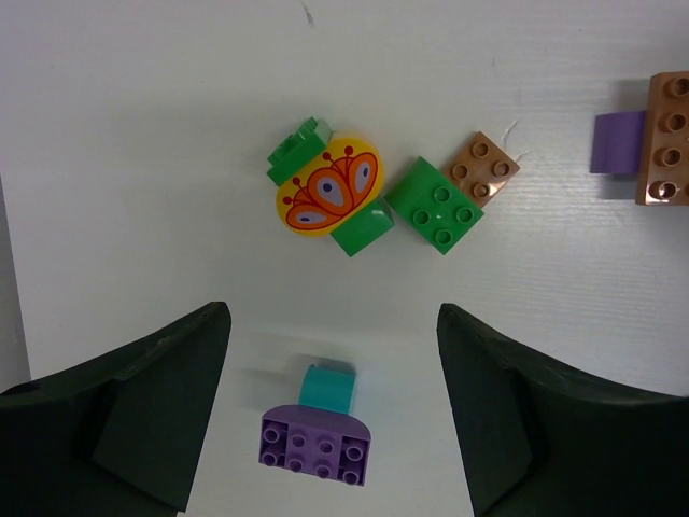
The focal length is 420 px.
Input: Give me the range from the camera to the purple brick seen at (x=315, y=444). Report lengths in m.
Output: 0.236 m.
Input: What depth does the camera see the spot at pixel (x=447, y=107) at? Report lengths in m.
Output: 0.242 m.
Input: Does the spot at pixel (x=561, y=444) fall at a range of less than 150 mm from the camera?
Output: Yes.
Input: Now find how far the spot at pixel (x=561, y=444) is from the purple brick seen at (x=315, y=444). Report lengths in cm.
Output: 19.5 cm.
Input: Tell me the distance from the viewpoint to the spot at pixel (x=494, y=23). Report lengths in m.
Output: 0.229 m.
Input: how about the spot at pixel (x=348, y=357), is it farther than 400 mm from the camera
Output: No.
